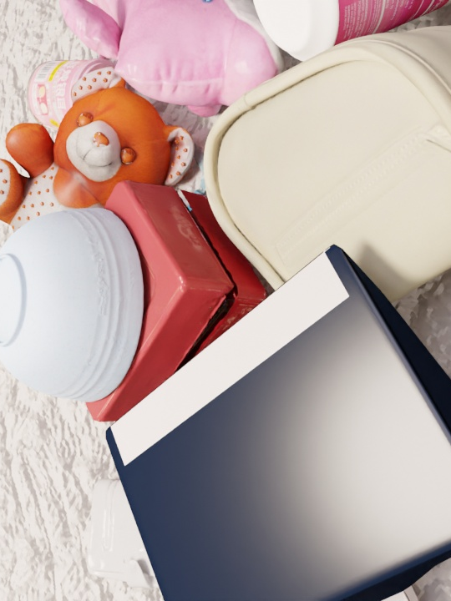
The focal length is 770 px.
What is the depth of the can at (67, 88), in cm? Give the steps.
Edge pixels: (33, 116), (108, 60)
Actual size: about 8.9 cm
Size in pixels = sqrt((108 - 33)^2 + (116 - 60)^2) = 94 px
Depth = focal length * actual size / size in pixels = 770 * 8.9 / 94 = 72.9 cm
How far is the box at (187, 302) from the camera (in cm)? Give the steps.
Edge pixels: (121, 182), (121, 416)
Actual size: about 18.2 cm
Size in pixels = 416 - 182 = 234 px
Depth = focal length * actual size / size in pixels = 770 * 18.2 / 234 = 59.9 cm
